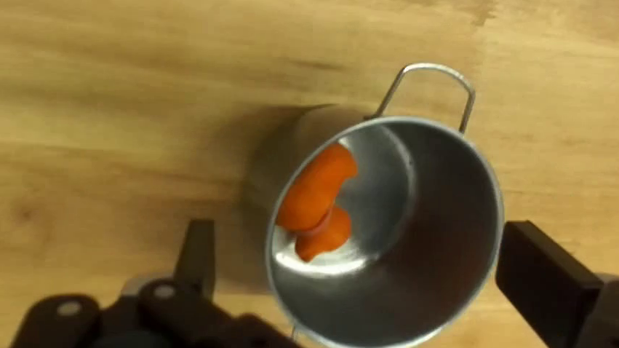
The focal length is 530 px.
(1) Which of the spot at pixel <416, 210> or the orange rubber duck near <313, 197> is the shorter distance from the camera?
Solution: The orange rubber duck near <313, 197>.
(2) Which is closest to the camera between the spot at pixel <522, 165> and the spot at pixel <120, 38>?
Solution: The spot at pixel <120, 38>.
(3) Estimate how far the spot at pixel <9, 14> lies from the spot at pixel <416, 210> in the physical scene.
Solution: 8 inches.
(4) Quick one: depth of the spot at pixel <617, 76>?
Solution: 12 inches.
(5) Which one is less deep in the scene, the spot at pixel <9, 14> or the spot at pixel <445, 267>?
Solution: The spot at pixel <9, 14>.
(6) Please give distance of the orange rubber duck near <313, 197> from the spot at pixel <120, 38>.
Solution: 4 inches.
